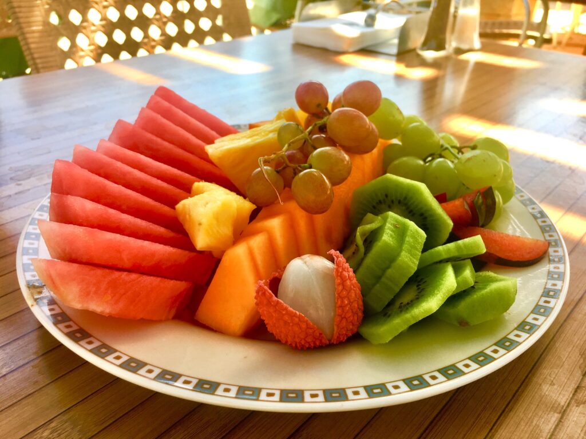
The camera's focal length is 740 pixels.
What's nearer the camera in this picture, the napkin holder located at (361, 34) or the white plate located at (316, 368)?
The white plate is in front.

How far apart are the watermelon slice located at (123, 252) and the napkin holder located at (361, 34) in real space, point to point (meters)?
Roughly 0.607 m in a straight line.

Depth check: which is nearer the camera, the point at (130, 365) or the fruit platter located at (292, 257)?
I'd say the point at (130, 365).

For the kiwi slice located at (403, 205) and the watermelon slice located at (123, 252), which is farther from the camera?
The kiwi slice is more distant.

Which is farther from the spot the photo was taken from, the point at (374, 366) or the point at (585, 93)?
The point at (585, 93) is deeper.

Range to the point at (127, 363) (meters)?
0.335 m or so.

